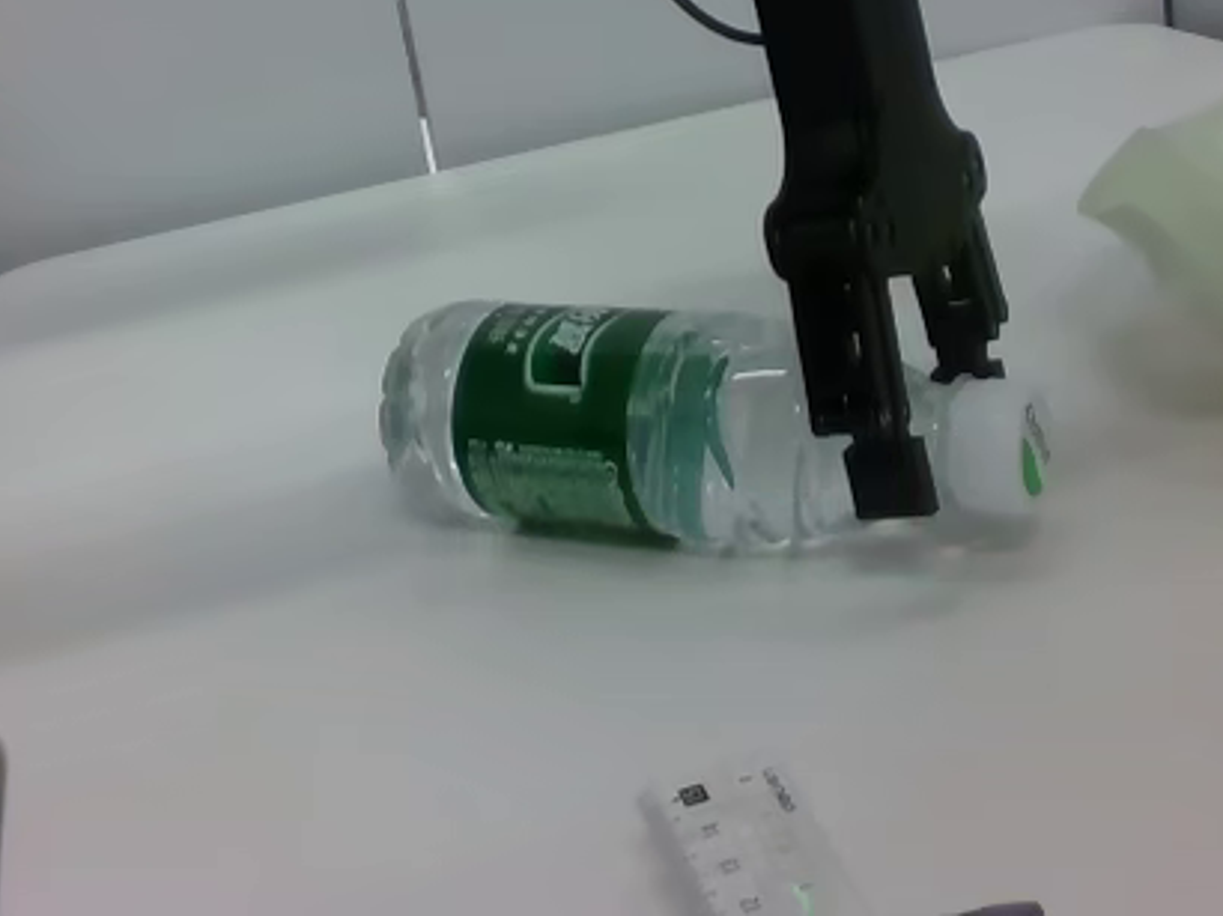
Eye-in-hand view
the white cap breadth (centimetres): 2.4
the white cap camera distance (centimetres): 42.5
the bottle camera distance (centimetres): 46.5
